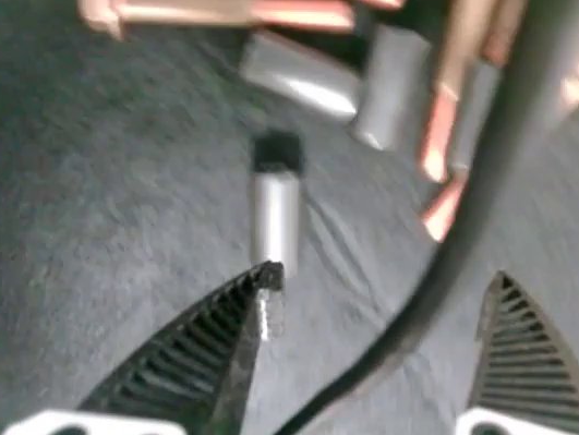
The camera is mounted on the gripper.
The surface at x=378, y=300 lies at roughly 0.19 m from the camera.
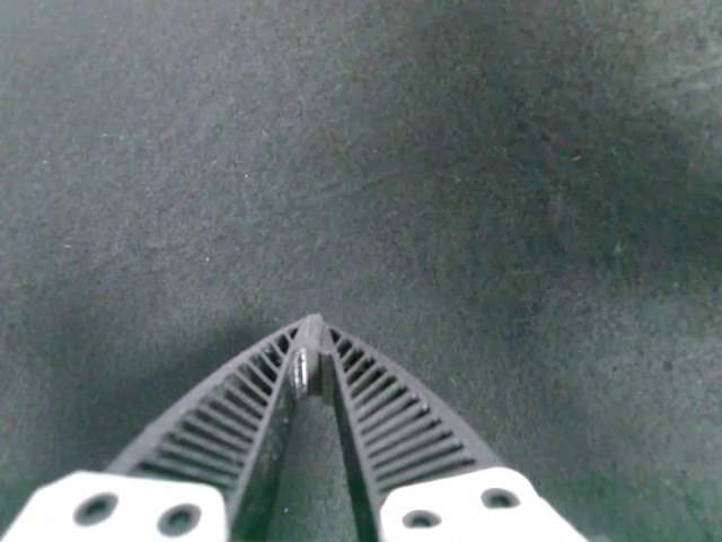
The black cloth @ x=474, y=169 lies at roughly 0.17 m from the camera.
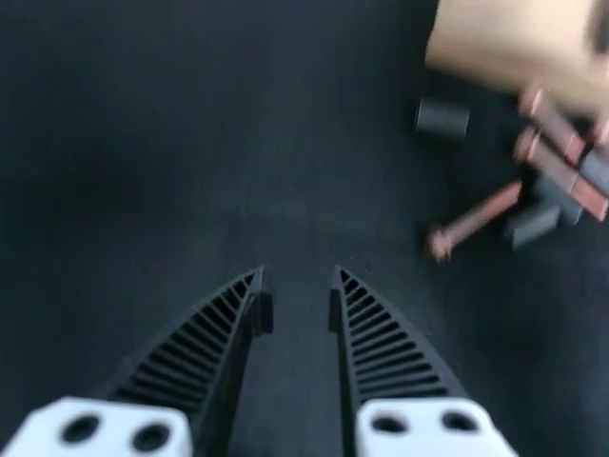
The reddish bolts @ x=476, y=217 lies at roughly 0.29 m from the camera.
